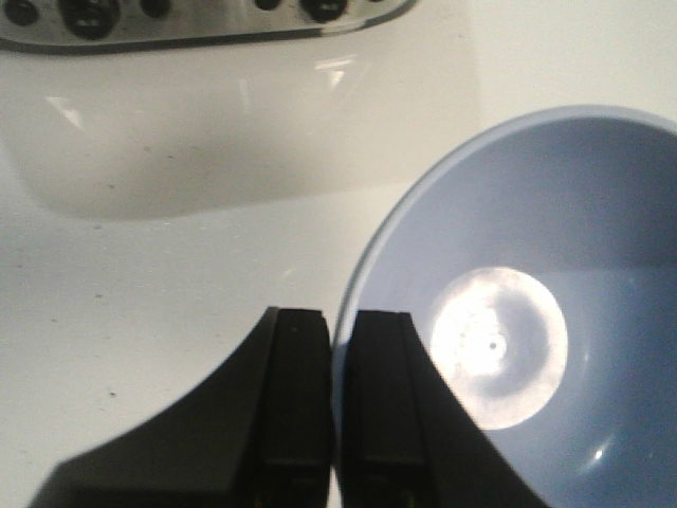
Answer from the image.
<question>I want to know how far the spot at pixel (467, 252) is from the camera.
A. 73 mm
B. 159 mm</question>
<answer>B</answer>
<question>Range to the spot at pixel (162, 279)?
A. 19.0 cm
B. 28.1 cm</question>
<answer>B</answer>
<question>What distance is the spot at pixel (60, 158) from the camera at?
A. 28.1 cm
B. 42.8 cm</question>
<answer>A</answer>
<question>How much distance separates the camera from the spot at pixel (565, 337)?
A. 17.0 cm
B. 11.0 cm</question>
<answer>A</answer>
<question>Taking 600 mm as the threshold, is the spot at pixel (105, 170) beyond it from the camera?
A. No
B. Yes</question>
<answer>A</answer>
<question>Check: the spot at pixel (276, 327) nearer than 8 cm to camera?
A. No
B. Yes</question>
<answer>A</answer>
